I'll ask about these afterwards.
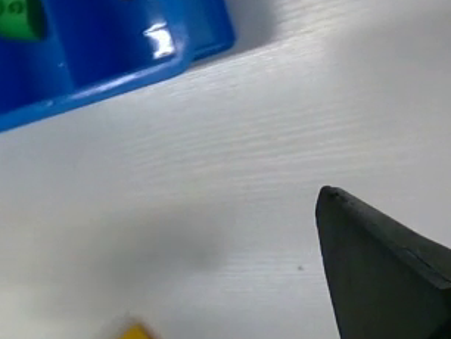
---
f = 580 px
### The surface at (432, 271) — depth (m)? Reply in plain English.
The distance between the lens and the surface at (432, 271) is 0.094 m.

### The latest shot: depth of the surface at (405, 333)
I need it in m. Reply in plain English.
The picture puts the surface at (405, 333) at a depth of 0.099 m.

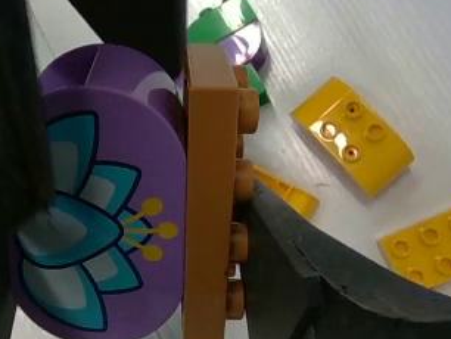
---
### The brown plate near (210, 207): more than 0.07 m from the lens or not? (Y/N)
Y.

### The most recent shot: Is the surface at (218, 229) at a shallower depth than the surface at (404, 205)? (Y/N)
Y.

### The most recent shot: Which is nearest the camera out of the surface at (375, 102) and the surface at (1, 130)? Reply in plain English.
When the surface at (375, 102) and the surface at (1, 130) are compared by distance to the camera, the closer is the surface at (1, 130).

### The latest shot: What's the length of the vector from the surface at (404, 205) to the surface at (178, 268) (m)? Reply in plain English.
The surface at (404, 205) and the surface at (178, 268) sit about 0.239 m from each other.

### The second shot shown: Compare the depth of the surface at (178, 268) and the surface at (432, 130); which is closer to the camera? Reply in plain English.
When the surface at (178, 268) and the surface at (432, 130) are compared by distance to the camera, the closer is the surface at (178, 268).

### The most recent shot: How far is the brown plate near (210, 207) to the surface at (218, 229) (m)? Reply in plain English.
The real-world distance between the brown plate near (210, 207) and the surface at (218, 229) is approximately 0.006 m.

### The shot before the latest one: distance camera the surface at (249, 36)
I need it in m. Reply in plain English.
The camera sees the surface at (249, 36) at a depth of 0.352 m.

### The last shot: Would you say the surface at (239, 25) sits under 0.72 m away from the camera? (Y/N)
Y.

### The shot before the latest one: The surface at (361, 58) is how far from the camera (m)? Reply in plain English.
The distance between the camera and the surface at (361, 58) comes out to 0.334 m.

